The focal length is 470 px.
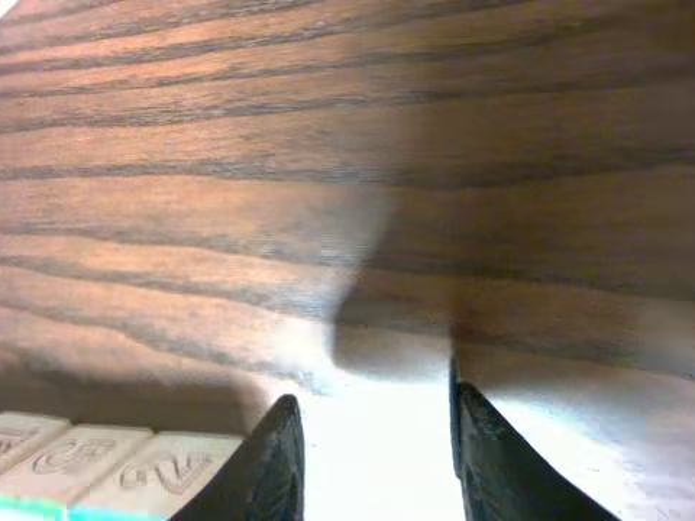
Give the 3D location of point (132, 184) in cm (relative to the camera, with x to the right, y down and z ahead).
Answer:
(-5.3, -1.9, 11.8)

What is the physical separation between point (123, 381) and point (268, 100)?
8.9 cm

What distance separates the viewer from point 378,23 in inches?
3.58

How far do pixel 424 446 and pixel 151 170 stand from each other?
0.305ft

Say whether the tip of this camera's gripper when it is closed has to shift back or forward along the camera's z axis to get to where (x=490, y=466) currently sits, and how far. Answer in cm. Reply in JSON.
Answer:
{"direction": "back", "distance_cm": 2.9}

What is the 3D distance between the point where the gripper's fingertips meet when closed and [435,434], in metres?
0.02

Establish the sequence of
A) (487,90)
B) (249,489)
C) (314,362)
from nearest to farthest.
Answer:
(249,489) < (487,90) < (314,362)

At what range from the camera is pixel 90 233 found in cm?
12.6

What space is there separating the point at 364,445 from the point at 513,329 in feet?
0.15

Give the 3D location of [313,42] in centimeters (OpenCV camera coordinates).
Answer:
(-0.7, -4.5, 9.6)

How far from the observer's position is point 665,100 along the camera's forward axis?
7.9 centimetres

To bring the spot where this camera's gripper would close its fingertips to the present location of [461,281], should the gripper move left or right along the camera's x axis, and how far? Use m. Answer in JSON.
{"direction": "right", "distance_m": 0.021}

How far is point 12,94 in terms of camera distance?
0.12 m

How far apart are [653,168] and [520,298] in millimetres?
34

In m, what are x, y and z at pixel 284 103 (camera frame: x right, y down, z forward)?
(-0.013, -0.034, 0.101)

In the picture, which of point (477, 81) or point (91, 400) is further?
point (91, 400)

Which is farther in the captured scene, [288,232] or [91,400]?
[91,400]

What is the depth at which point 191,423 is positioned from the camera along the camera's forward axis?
130 mm

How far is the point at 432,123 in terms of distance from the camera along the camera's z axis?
92 mm

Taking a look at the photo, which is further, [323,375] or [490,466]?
[323,375]

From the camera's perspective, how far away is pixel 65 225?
0.418 ft

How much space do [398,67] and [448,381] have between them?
6.7 cm

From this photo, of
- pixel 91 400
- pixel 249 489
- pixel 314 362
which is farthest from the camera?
pixel 91 400

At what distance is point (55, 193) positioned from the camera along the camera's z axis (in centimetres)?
12.6

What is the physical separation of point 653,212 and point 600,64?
28 millimetres

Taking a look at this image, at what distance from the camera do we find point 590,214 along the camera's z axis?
0.285 feet

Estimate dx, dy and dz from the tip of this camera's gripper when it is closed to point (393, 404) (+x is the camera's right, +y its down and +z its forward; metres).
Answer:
(0.008, -0.001, 0.014)
